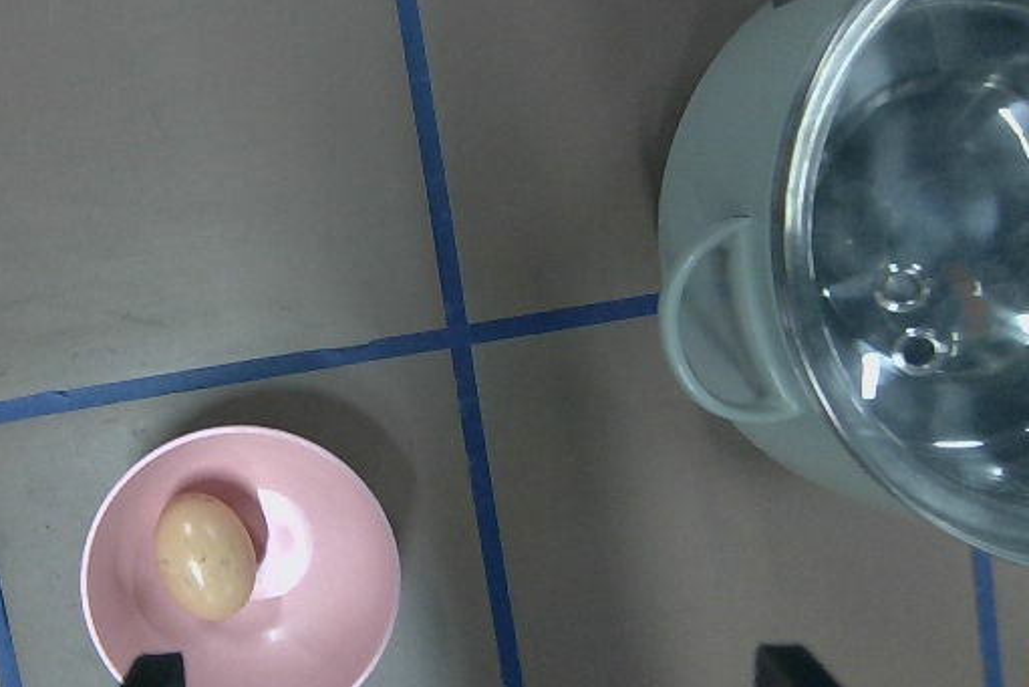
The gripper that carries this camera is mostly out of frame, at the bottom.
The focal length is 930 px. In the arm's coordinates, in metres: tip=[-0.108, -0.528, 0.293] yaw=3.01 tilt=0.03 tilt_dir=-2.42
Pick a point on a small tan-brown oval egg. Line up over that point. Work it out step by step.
Small tan-brown oval egg: pixel (204, 542)
Spot straight below the gripper: (403, 408)
Gap right in the image ≈ -0.090 m
Gap up in the image ≈ -0.052 m
Image right, in the arm's axes = (cos(yaw), sin(yaw)) = (cos(3.01), sin(3.01)) = (-0.991, 0.131)
Image up, in the arm's axes = (-sin(yaw), cos(yaw)) = (-0.131, -0.991)
Move = gap right × image right + gap up × image up = -0.090 × (-0.991, 0.131) + (-0.052) × (-0.131, -0.991) = (0.096, 0.040) m
Goal = tip + move = (-0.108, -0.528) + (0.096, 0.040) = (-0.012, -0.488) m
Length of the move = √(0.096² + 0.040²) = 0.104 m
Already lined up (within 0.02 m)? 0.104 ≥ 0.02, so no
